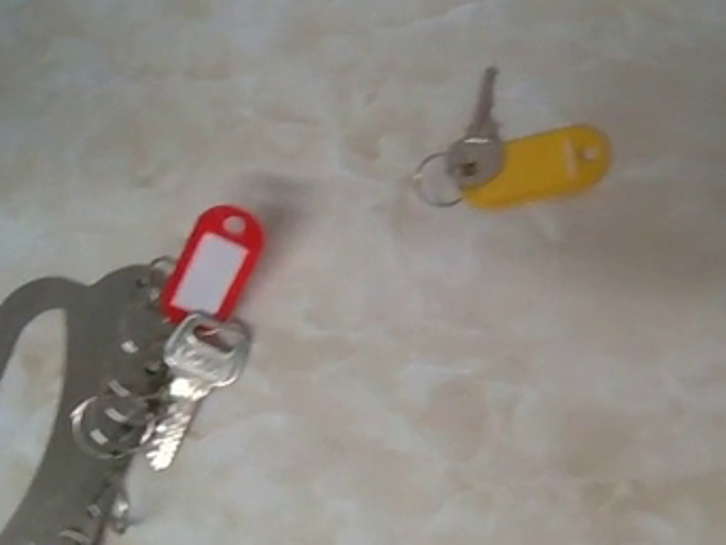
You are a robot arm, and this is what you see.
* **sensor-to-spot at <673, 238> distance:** 24 centimeters
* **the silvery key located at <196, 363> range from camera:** 29 centimeters
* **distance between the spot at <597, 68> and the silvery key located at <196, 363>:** 17 centimeters
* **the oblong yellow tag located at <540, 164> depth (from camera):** 26 centimeters
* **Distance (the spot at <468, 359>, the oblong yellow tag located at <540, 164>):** 7 centimeters
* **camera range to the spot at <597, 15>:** 27 centimeters
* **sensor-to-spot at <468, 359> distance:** 26 centimeters
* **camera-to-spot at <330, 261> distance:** 29 centimeters
